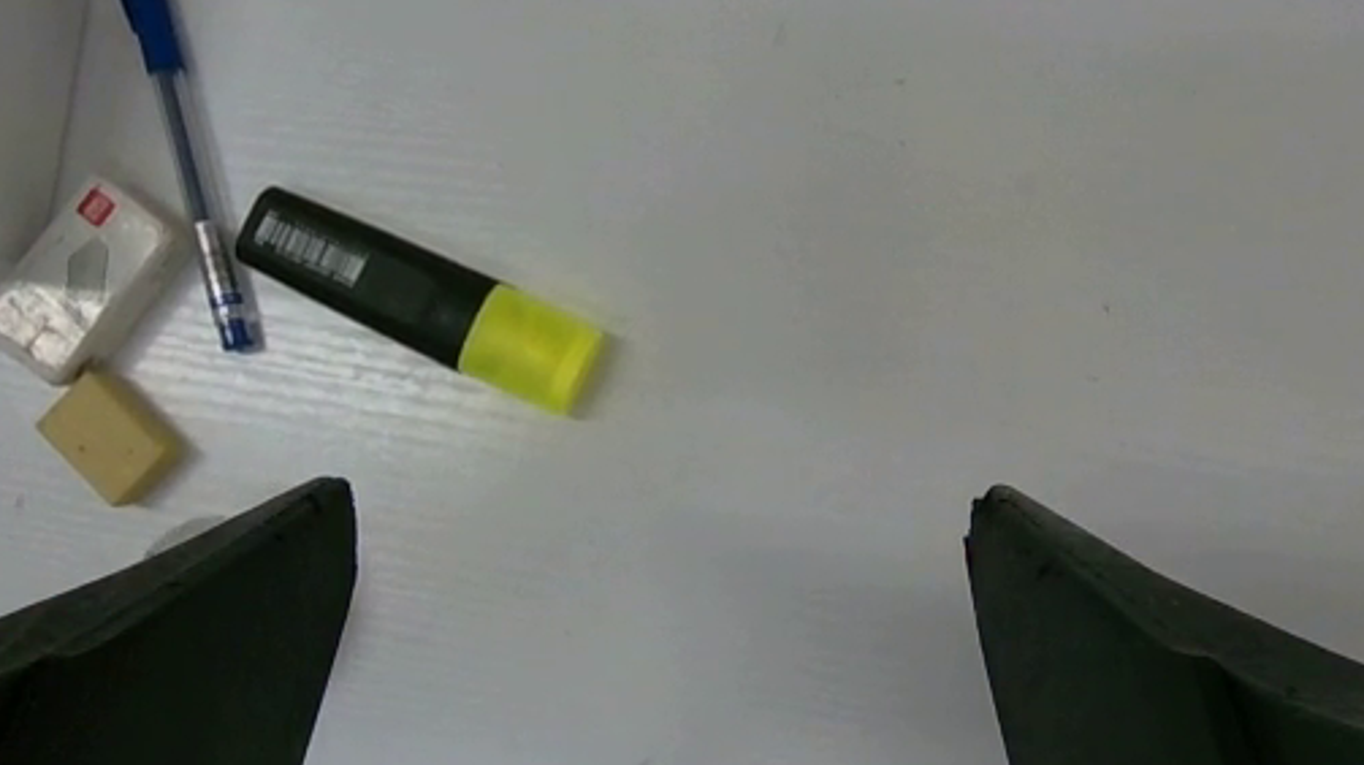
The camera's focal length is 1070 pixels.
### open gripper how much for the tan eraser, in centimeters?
I'd say 2.5 centimetres.

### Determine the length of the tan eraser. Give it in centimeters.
Maybe 3.5 centimetres.

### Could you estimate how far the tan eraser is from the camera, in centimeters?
Roughly 29.2 centimetres.

